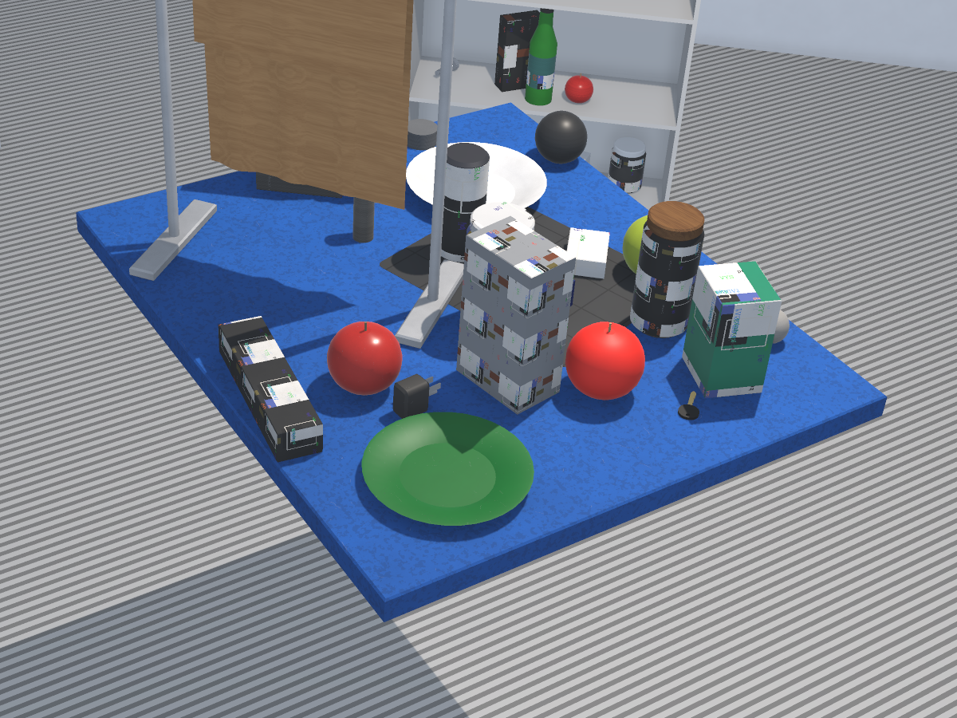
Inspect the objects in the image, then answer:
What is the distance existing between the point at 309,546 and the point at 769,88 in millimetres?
2111

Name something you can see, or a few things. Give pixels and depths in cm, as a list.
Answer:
- ball (561, 137): 201.4 cm

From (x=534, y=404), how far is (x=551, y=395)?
0.024 m

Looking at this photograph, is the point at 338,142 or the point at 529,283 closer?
the point at 529,283

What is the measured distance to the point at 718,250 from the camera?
11.920ft

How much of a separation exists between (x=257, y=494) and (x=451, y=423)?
1.340 meters

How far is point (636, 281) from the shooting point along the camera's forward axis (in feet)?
5.744

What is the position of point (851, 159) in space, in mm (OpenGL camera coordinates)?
(928, 497, -4008)

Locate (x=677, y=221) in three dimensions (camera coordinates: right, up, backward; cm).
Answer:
(21.0, 14.5, -169.5)

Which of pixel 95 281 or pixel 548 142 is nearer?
pixel 548 142

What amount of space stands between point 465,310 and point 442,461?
0.167 m

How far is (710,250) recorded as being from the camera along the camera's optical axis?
142.97 inches

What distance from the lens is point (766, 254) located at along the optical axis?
11.921 feet

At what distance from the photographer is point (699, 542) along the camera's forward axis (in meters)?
2.862

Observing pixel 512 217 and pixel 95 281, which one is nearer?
pixel 512 217

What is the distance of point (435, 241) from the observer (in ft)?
5.675

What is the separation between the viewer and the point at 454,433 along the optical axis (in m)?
1.604

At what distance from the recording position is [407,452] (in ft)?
5.188
